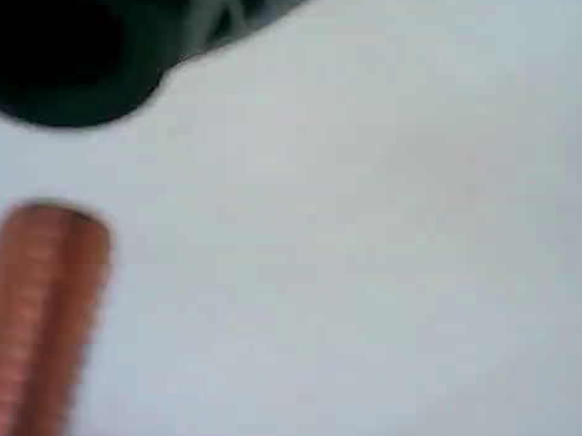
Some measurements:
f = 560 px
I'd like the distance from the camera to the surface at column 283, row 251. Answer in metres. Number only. 0.228
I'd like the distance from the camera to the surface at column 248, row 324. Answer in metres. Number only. 0.232
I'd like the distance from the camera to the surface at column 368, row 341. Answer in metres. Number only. 0.241
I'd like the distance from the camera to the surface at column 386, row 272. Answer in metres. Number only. 0.231
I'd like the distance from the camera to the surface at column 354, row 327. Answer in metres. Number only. 0.235
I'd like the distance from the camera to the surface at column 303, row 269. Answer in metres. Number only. 0.230
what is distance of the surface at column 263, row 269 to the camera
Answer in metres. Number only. 0.230
